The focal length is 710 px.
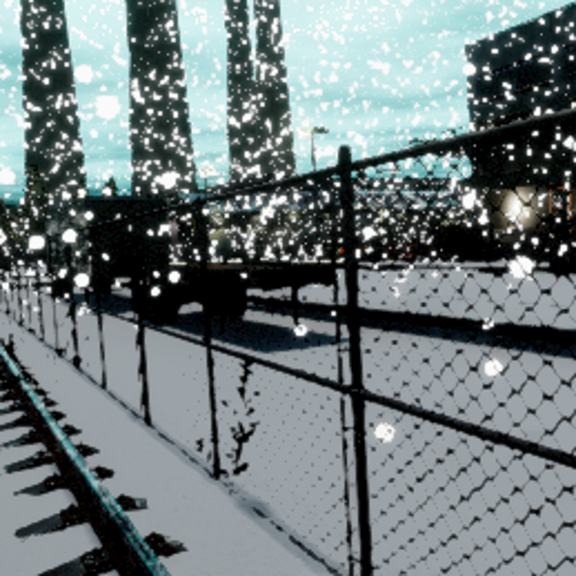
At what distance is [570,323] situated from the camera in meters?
11.8

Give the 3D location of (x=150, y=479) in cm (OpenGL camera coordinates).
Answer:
(-97, -139, -524)

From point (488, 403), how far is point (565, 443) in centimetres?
186

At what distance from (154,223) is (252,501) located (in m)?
21.6

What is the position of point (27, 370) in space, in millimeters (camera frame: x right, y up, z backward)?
(-3755, -1215, -10742)

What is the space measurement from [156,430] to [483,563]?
3.84 m

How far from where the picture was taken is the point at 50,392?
8.86 m

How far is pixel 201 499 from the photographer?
4.80m

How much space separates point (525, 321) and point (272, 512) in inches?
357

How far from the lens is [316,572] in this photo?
3.66 m

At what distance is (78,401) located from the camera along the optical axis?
26.9 feet

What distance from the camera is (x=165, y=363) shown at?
1173cm

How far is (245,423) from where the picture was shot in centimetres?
719

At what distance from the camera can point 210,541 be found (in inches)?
159

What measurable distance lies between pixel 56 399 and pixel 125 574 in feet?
17.0

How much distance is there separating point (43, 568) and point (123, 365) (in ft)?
24.9

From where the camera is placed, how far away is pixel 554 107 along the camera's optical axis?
141 feet

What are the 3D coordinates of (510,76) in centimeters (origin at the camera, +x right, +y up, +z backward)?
(1506, 1411, -4670)
